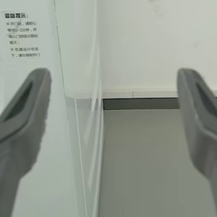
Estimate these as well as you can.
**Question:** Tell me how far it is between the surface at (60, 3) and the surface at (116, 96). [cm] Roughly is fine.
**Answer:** Straight line: 74 cm.

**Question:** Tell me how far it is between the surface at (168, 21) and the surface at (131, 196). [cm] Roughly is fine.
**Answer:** Straight line: 49 cm.

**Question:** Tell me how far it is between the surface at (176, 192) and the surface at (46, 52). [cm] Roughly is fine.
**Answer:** Straight line: 59 cm.

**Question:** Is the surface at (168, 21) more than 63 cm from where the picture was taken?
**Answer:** yes

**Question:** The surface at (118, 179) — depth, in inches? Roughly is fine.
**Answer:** I'd say 33 in.

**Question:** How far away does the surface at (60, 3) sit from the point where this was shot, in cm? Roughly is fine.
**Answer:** About 32 cm.

